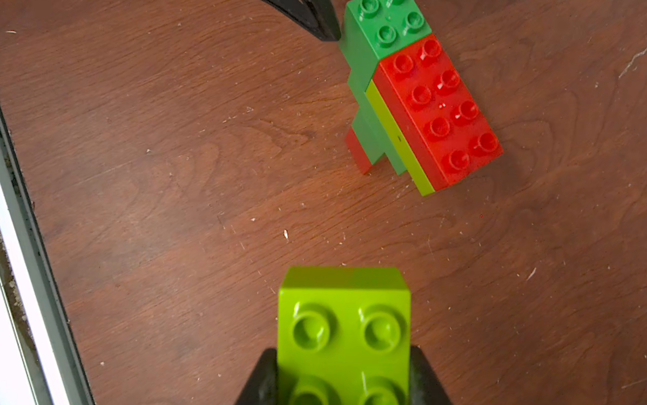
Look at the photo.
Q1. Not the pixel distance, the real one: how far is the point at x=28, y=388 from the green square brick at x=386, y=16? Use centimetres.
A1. 31.0

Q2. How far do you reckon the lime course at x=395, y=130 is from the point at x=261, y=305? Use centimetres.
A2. 16.3

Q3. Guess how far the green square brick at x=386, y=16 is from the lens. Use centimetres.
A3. 16.4

